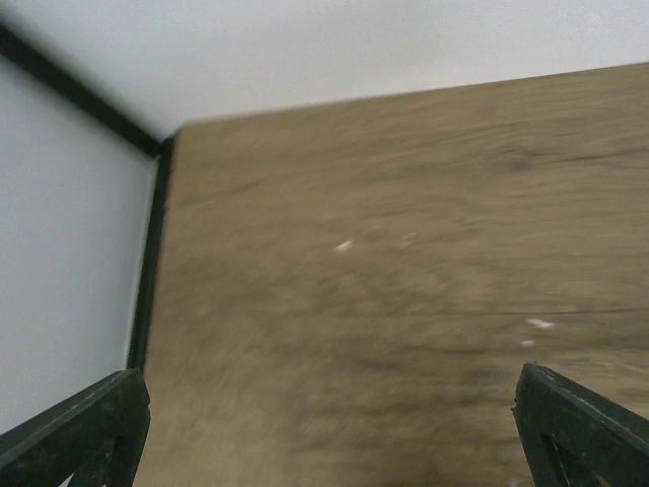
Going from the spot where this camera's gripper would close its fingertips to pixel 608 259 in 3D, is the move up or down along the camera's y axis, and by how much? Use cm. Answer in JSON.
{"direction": "up", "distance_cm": 2.4}

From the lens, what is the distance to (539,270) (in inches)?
13.38

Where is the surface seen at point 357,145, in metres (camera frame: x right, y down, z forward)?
(0.030, -0.106, 0.418)

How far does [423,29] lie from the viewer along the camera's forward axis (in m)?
0.34

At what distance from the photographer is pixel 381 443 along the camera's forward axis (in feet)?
1.11

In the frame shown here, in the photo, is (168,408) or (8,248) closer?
(8,248)

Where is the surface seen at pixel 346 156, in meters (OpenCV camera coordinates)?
(0.019, -0.095, 0.418)

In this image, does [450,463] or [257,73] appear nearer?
[450,463]

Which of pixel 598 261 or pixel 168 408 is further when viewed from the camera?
pixel 168 408

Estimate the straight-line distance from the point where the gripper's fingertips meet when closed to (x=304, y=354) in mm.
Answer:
291

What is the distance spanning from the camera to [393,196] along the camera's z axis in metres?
0.39

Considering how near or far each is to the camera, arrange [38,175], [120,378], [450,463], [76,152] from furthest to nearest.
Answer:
[76,152]
[38,175]
[450,463]
[120,378]

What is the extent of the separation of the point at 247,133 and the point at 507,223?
297 millimetres

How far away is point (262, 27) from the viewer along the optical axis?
344 millimetres

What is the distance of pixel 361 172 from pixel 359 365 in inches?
7.48

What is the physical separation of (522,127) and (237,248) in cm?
30.9

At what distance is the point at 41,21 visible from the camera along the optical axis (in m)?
0.34

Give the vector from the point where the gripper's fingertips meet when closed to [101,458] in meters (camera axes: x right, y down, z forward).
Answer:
(-0.047, 0.008, -0.015)

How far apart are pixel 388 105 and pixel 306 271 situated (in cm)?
19.6

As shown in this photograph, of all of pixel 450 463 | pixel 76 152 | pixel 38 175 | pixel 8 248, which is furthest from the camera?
pixel 76 152

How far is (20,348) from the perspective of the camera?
1.159 ft

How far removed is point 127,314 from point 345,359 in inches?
11.02

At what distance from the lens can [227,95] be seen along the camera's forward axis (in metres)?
0.44

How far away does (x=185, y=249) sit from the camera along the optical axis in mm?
443

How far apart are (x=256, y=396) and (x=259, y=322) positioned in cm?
7.0

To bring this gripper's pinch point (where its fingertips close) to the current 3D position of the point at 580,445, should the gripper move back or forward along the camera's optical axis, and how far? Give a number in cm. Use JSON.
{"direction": "back", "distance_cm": 2.4}

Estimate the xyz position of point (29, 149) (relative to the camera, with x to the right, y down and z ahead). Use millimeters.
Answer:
(-278, -91, 365)
